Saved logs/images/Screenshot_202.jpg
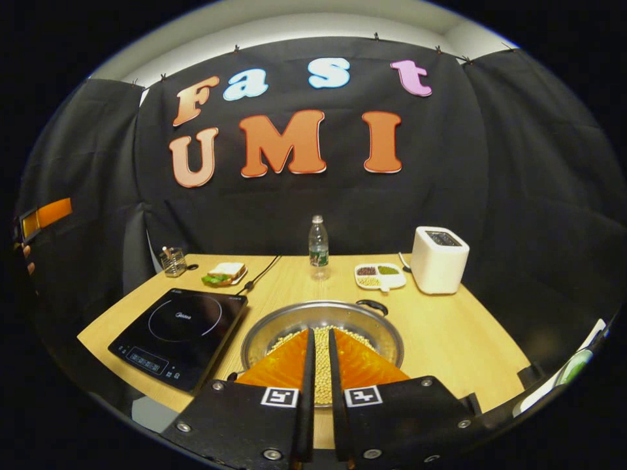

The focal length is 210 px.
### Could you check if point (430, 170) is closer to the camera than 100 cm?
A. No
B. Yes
B

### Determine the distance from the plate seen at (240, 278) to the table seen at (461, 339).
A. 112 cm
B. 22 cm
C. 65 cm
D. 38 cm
C

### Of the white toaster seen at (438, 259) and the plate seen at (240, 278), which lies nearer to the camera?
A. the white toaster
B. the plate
A

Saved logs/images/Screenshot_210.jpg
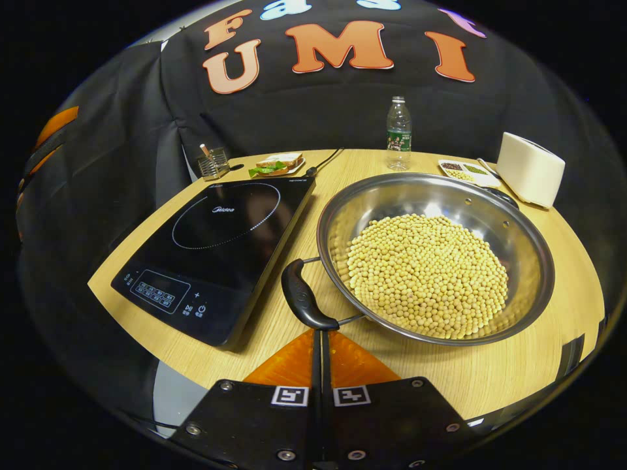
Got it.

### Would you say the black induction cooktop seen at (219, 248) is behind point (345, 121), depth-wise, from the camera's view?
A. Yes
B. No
B

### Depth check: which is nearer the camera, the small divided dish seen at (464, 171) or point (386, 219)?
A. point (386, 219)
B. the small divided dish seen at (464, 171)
A

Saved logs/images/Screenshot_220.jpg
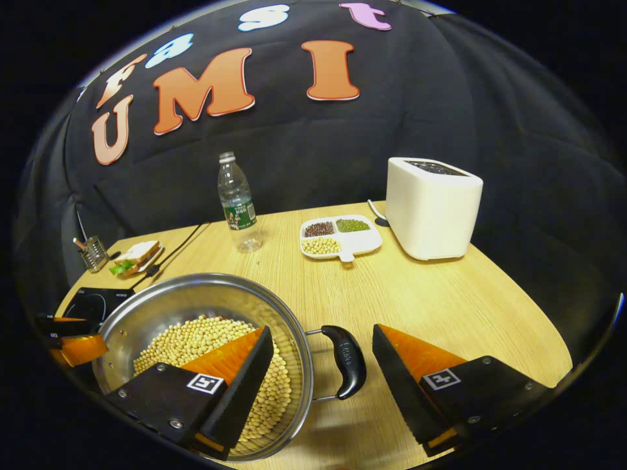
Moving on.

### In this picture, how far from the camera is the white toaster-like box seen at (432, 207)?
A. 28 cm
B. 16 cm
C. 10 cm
A

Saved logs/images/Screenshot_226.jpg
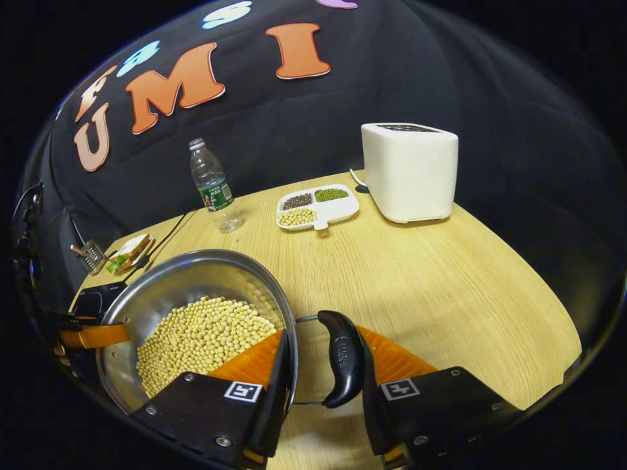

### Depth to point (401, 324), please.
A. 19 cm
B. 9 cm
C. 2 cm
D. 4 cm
A

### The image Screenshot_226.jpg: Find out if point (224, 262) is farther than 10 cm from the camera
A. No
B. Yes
B

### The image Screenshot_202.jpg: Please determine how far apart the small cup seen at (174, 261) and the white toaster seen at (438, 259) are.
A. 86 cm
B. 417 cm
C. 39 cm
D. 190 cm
A

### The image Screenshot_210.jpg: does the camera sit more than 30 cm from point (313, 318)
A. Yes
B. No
B

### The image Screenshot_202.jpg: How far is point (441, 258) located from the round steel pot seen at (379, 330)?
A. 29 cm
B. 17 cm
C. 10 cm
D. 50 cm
A

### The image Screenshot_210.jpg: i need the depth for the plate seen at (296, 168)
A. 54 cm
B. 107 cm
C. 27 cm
A

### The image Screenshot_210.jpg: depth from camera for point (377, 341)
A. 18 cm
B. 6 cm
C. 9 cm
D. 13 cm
A

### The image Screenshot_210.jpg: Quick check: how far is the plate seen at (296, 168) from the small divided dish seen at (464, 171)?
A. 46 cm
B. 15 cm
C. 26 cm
A

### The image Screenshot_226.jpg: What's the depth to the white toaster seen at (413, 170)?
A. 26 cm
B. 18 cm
A

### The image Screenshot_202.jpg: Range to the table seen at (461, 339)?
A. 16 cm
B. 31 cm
B

